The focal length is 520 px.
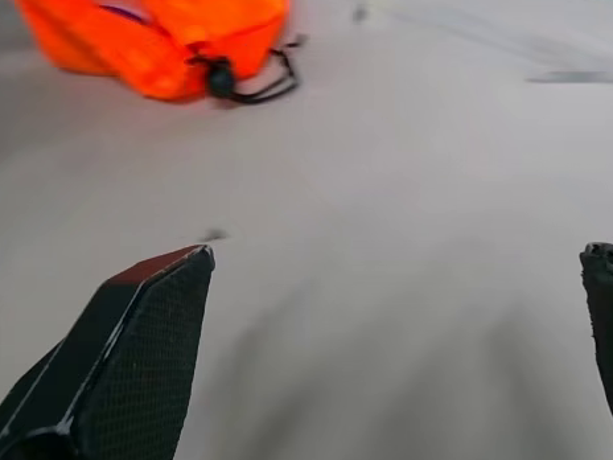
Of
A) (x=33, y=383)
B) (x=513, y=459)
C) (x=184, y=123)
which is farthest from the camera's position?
(x=184, y=123)

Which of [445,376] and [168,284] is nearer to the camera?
[168,284]

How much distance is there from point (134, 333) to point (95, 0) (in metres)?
0.244

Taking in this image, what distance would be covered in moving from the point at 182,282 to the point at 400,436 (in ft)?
0.259

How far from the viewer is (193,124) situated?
0.246m

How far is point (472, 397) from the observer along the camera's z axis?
5.43 inches

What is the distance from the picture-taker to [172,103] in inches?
10.24

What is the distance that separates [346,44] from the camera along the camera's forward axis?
29.5 cm

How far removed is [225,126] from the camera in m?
0.244

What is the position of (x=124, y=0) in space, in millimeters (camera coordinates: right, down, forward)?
(-91, -115, 262)

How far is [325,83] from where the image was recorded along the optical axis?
0.871 feet

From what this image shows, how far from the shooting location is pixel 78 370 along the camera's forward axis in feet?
0.210

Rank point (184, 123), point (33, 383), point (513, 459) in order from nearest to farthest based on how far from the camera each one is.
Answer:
point (33, 383) → point (513, 459) → point (184, 123)

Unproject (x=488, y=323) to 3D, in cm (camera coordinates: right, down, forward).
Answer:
(5.4, 2.7, 15.0)

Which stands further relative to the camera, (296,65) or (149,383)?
(296,65)

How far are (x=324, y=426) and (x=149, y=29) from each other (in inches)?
8.09

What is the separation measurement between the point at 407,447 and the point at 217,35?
8.05 inches

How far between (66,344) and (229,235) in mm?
122

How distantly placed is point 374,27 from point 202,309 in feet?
0.852

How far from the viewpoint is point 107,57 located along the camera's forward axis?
10.15 inches

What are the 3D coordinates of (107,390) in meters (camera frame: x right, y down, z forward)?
(-0.024, 0.019, 0.064)

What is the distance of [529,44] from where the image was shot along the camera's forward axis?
0.291m

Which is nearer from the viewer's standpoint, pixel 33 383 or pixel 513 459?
pixel 33 383
